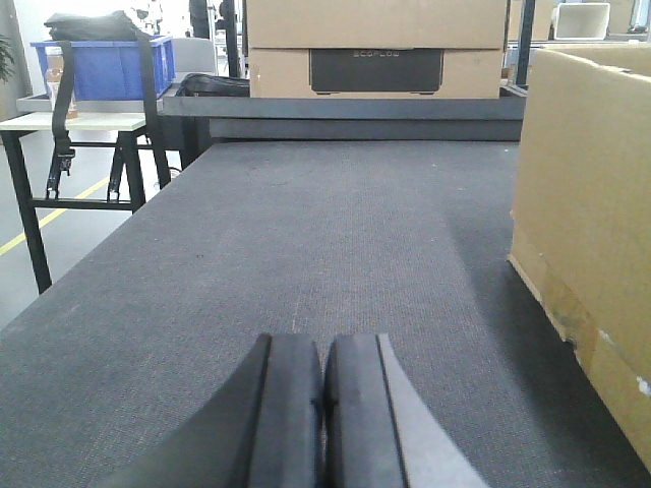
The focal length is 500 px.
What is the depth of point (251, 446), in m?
0.070
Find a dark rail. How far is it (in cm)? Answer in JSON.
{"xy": [347, 106], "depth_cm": 101.0}
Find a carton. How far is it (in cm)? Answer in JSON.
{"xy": [585, 194], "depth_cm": 33.4}
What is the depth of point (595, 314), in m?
0.324
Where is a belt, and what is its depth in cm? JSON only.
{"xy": [305, 244], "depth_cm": 55.9}
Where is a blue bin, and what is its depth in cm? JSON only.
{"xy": [102, 65], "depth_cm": 152.4}
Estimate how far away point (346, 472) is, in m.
0.066
